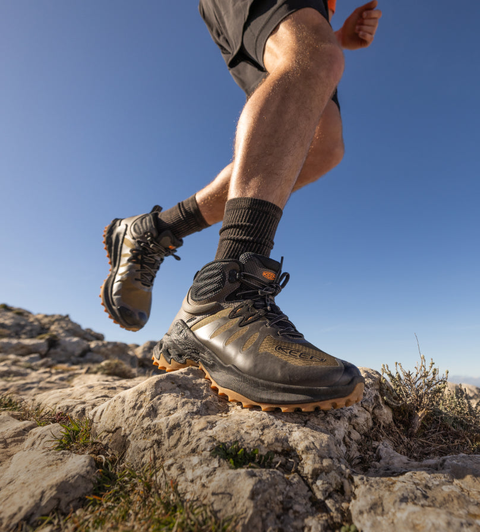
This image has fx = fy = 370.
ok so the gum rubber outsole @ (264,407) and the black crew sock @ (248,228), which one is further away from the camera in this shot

black crew sock

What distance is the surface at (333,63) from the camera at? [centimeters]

58.1

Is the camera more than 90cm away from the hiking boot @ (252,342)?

no

